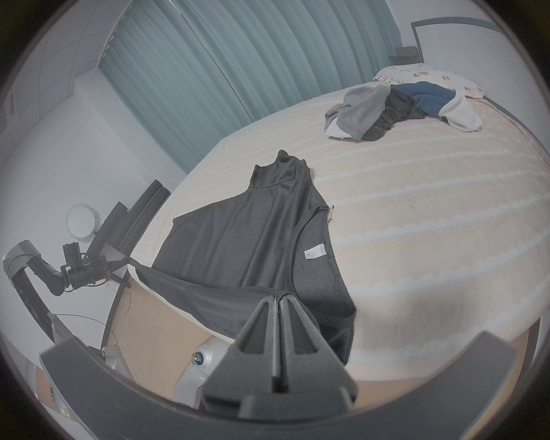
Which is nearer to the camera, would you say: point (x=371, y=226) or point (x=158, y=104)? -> Point (x=371, y=226) is nearer the lens.
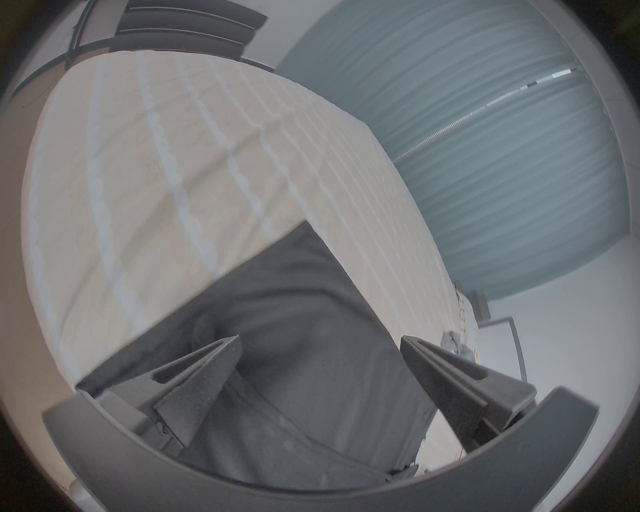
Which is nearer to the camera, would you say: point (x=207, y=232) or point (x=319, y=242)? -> Point (x=207, y=232) is nearer the lens.
